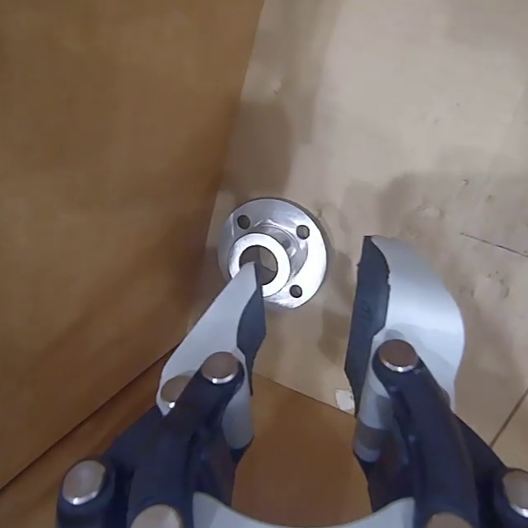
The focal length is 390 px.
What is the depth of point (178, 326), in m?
0.211
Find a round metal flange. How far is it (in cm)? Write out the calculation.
Pixel: (285, 241)
Edge pixels: (225, 221), (325, 276)
Apparent size = √((325 − 225)² + (276 − 221)²) = 114 px
Actual size ≈ 5.6 cm
Distance = focal length × actual size ÷ apparent size = 390 × 5.6 ÷ 114 = 19.2 cm
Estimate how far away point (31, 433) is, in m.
0.124
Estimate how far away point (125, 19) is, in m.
0.100
